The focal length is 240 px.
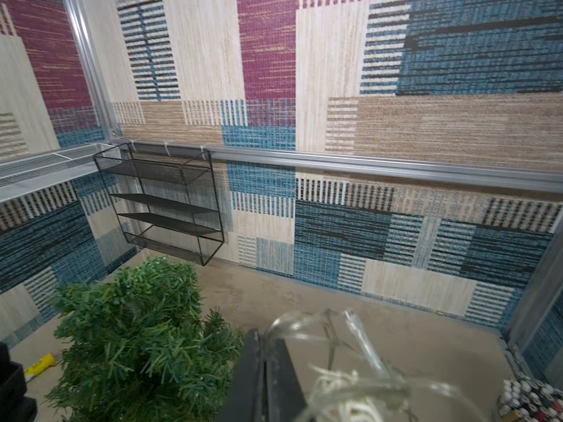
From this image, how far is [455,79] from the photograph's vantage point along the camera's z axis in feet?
1.597

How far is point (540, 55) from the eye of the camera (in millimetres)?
442

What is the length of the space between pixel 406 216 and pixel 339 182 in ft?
0.600

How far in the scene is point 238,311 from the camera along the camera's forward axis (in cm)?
66.8

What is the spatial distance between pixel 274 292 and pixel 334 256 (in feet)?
0.687

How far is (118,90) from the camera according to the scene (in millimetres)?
710

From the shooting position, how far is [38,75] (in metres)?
0.582

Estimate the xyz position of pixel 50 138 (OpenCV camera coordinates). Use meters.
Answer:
(-0.654, -0.192, 0.626)

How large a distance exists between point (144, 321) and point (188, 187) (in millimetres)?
590

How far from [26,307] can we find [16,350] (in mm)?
117

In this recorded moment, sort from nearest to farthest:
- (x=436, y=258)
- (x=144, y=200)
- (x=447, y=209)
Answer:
(x=447, y=209), (x=436, y=258), (x=144, y=200)

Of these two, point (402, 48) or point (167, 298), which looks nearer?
point (167, 298)

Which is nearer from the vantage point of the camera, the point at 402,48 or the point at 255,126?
the point at 402,48

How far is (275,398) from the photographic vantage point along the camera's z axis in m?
0.064

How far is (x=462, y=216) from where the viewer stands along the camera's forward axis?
59.9cm

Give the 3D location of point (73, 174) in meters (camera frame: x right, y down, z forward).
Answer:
(-0.584, -0.097, 0.628)

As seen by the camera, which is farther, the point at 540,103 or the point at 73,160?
the point at 73,160

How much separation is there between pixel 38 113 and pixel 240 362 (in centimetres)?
87.4

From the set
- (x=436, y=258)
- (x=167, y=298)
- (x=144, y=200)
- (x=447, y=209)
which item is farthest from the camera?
(x=144, y=200)

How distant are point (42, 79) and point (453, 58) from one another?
970 millimetres

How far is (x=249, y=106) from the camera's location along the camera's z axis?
61.7 cm

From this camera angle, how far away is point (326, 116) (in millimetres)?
580

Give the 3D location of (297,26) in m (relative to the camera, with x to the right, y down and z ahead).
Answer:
(0.031, -0.365, 0.509)
